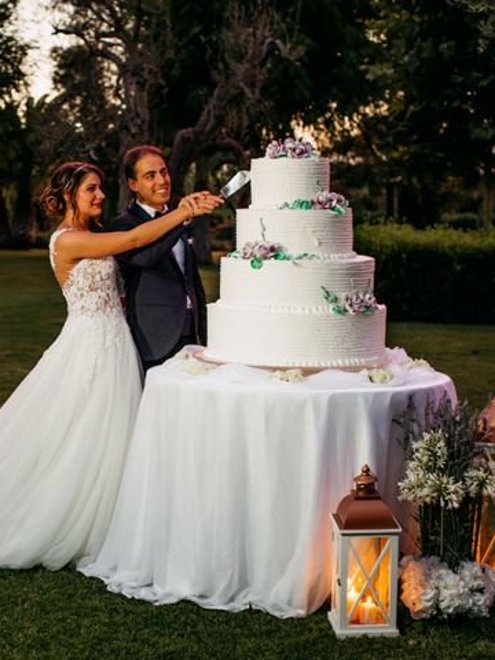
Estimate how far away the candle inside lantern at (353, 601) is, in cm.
545.3
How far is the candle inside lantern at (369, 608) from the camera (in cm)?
549.2
